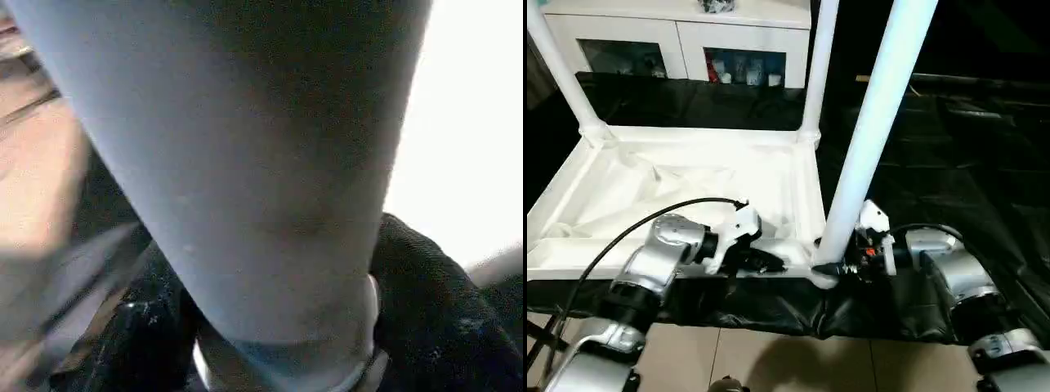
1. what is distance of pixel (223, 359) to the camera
8.5 centimetres.
